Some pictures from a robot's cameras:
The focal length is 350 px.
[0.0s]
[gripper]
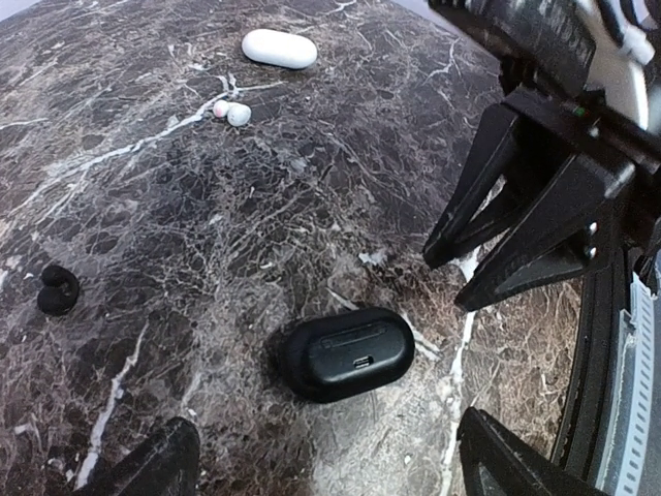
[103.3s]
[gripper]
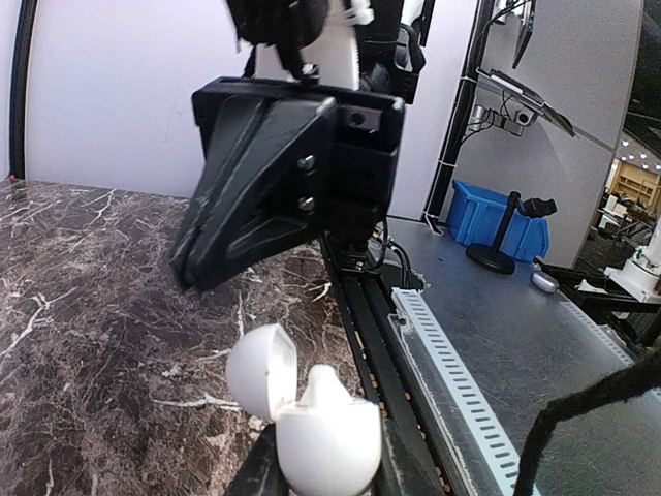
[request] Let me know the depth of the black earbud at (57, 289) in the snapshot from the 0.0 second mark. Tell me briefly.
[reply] About 140 millimetres from the camera.
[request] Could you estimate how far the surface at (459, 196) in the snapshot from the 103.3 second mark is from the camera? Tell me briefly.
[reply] Its depth is about 757 millimetres.
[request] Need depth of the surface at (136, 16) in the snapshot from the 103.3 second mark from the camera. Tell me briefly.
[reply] That's 550 millimetres.
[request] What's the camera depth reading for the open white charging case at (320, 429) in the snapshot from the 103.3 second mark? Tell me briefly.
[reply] Depth: 64 millimetres.
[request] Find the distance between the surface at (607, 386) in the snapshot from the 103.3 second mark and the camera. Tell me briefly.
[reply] Maybe 344 millimetres.
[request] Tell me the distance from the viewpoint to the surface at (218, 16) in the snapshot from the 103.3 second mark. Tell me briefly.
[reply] Roughly 581 millimetres.
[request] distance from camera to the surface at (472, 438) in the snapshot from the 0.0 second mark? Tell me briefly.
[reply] I'd say 81 millimetres.
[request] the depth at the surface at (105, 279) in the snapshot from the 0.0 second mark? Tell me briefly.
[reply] 160 millimetres or so.
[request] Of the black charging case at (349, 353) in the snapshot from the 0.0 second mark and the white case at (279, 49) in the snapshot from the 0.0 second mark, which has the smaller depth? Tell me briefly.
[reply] The nearer one is the black charging case.
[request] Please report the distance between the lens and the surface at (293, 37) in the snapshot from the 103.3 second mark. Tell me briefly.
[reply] Approximately 112 millimetres.
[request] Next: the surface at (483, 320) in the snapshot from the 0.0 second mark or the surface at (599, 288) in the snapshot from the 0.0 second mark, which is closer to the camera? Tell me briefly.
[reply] The closer one is the surface at (483, 320) in the snapshot from the 0.0 second mark.
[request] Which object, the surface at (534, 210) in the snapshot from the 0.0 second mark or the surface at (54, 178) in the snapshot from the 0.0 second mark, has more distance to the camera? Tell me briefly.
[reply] The surface at (54, 178) in the snapshot from the 0.0 second mark is further.
